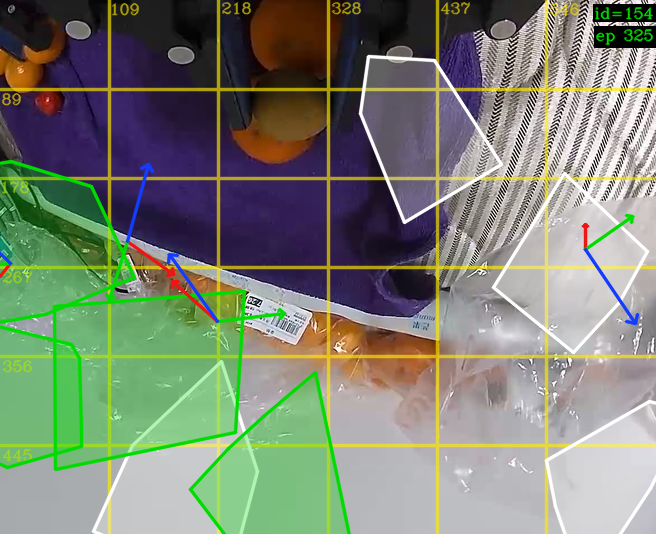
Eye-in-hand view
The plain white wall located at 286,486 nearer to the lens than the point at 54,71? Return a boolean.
False
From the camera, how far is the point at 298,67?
0.110 metres.
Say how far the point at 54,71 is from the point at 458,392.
0.357 metres.
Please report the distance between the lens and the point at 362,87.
0.086 metres.
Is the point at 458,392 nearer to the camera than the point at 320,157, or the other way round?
The point at 320,157.
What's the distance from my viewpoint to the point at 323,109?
0.106 metres.
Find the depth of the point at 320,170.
0.182 metres.
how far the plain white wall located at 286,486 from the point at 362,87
0.349 metres.
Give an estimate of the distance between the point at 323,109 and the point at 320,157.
0.069 metres.
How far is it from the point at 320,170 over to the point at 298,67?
0.075 metres.
